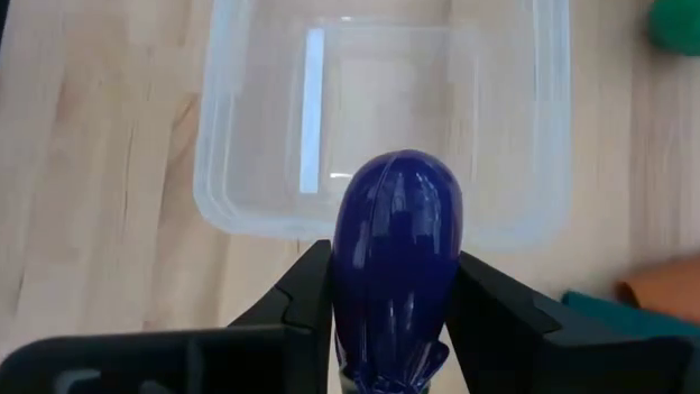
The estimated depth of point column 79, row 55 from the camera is 27 cm.
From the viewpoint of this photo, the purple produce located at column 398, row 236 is 8 cm away.
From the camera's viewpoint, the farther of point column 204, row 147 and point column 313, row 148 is point column 313, row 148.
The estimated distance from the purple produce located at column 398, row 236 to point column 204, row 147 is 13 cm.
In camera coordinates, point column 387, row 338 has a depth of 8 cm.
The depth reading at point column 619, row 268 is 21 cm.
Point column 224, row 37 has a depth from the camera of 26 cm.
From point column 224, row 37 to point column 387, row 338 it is 25 cm.
